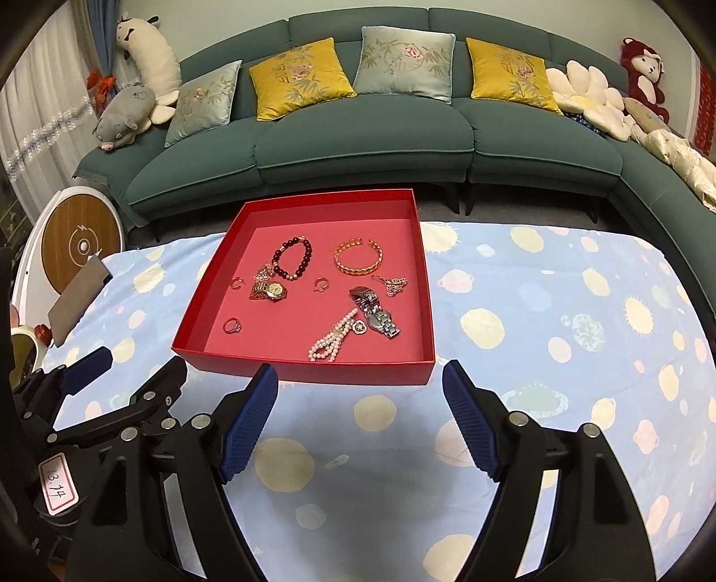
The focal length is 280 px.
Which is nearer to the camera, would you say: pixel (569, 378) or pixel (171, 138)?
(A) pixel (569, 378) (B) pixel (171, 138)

(A)

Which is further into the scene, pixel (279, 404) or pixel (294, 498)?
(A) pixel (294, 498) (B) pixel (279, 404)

(B)

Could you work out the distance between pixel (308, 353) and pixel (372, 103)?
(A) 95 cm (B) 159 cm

(A)

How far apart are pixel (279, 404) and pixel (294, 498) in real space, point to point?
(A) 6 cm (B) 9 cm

(B)

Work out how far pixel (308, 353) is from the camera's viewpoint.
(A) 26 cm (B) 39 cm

(A)

